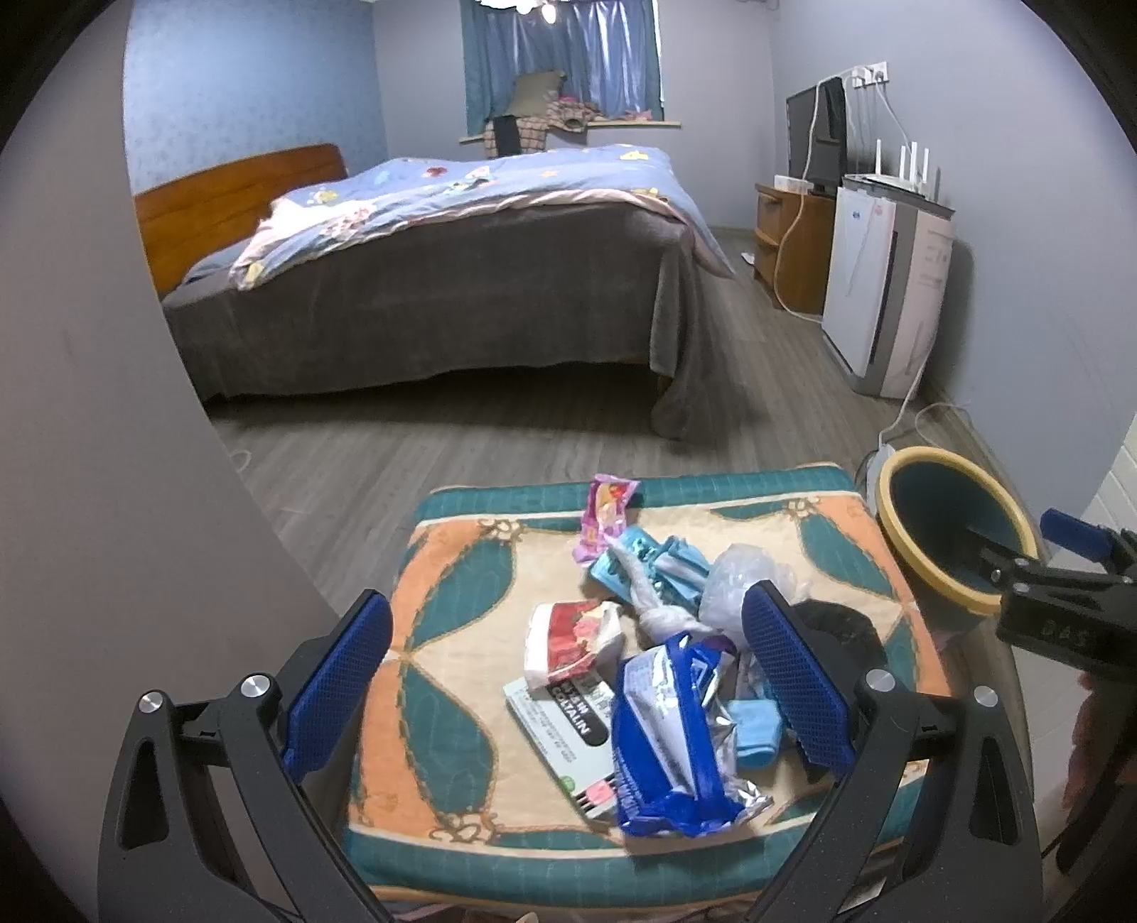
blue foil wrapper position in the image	column 669, row 739
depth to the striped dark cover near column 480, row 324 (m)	No striped dark cover in view.
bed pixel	column 427, row 285
